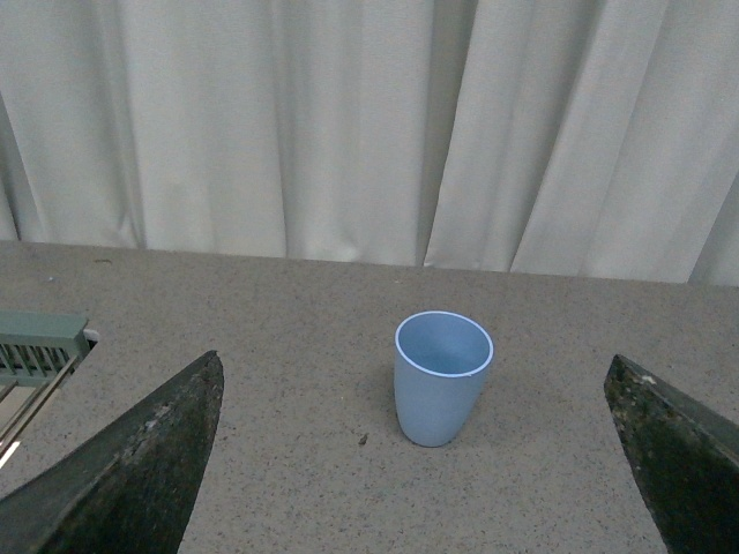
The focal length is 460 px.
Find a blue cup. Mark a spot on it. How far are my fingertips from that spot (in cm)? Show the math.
Where the fingertips would meet: pixel (409, 381), depth ≈ 10.2 cm
Blue cup: pixel (441, 376), depth ≈ 34.3 cm
Ahead = object depth − fingertip depth = 34.3 − 10.2 = 24.1 cm
Right of the fingertips ≈ 4.5 cm
Down from the fingertips ≈ 4.8 cm
Straight-line distance = √(ahead² + right² + down²) = √(24.1² + 4.5² + 4.8²) = 25.0 cm
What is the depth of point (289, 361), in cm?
49.6
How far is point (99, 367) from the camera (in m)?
0.48
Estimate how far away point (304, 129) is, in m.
0.59
